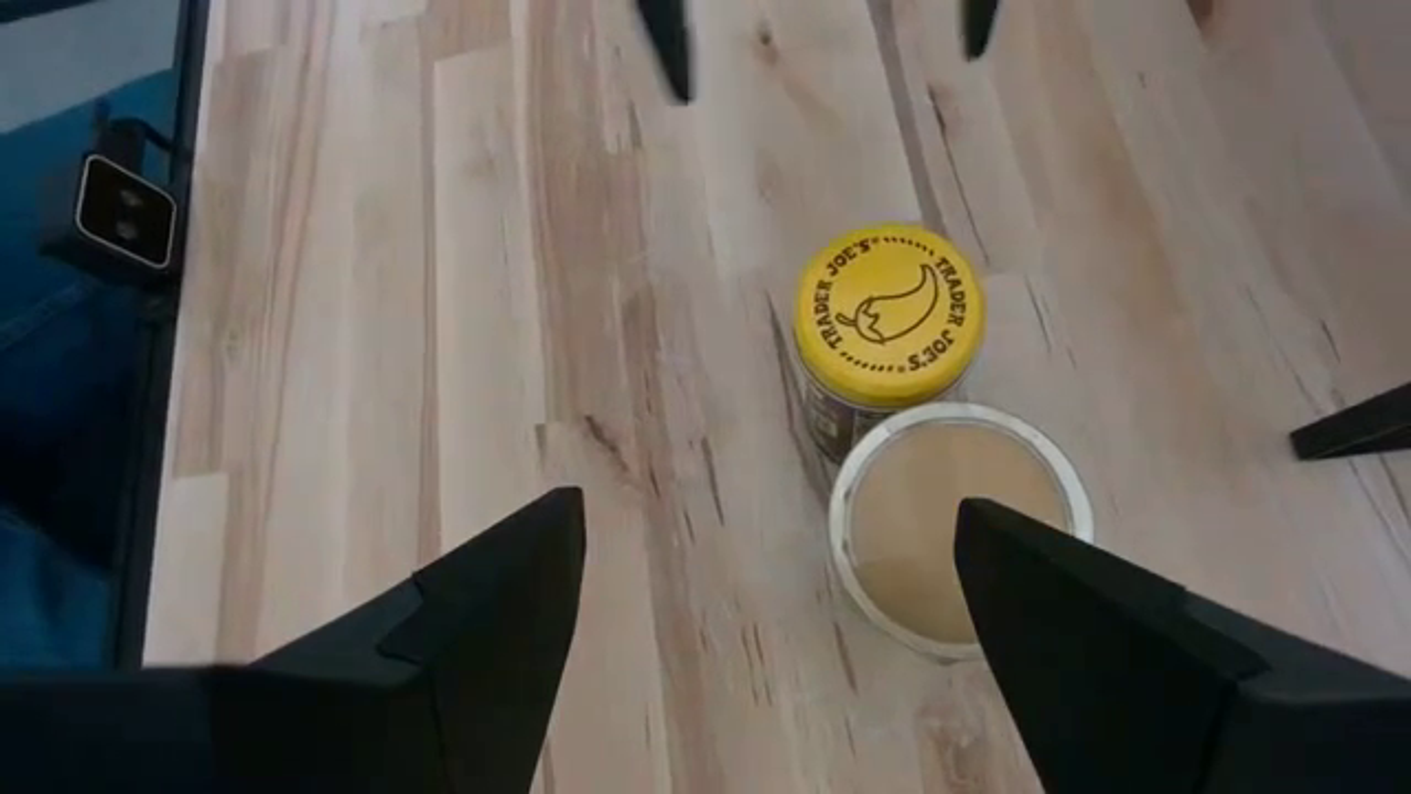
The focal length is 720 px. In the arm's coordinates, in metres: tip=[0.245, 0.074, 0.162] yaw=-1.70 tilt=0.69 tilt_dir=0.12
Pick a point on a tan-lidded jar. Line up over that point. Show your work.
Tan-lidded jar: at (953, 451)
Where the gripper would land: (828, 587)
Offset right in the picture ≈ 0.035 m
Offset up in the picture ≈ 0.025 m
Picture right, in the arm's axes = (cos(yaw), sin(yaw)) = (cos(-1.70), sin(-1.70)) = (-0.129, -0.992)
Picture up, in the arm's axes = (-sin(yaw), cos(yaw)) = (0.992, -0.129)
Move = offset right × picture right + offset up × picture up = 0.035 × (-0.129, -0.992) + 0.025 × (0.992, -0.129) = (0.020, -0.038) m
New position = tip + move = (0.245, 0.074) + (0.020, -0.038) = (0.265, 0.036) m
Distance to move = √(0.020² + (-0.038)²) = 0.043 m
Lined up to begin with (within 0.02 m)? 0.043 ≥ 0.02, so no
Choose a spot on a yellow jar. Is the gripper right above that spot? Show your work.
Yellow jar: at (889, 309)
Where the gripper would land: (828, 587)
Offset right in the picture ≈ 0.023 m
Offset up in the picture ≈ 0.061 m
Picture right, in the arm's axes = (cos(yaw), sin(yaw)) = (cos(-1.70), sin(-1.70)) = (-0.129, -0.992)
Picture up, in the arm's axes = (-sin(yaw), cos(yaw)) = (0.992, -0.129)
Move = offset right × picture right + offset up × picture up = 0.023 × (-0.129, -0.992) + 0.061 × (0.992, -0.129) = (0.058, -0.031) m
New position = tip + move = (0.245, 0.074) + (0.058, -0.031) = (0.303, 0.043) m
Distance to move = √(0.058² + (-0.031)²) = 0.066 m
Lined up (within 0.02 m)? 0.066 ≥ 0.02, so no
